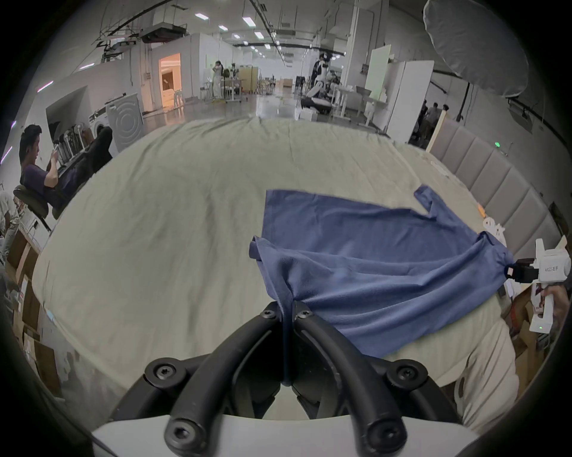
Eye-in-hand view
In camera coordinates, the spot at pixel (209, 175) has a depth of 0.370m.
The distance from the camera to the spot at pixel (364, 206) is 0.329m.
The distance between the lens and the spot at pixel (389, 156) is 0.613m.
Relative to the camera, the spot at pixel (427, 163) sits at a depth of 0.708m.
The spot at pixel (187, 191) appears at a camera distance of 0.323m.
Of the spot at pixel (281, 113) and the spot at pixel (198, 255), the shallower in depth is the spot at pixel (198, 255).
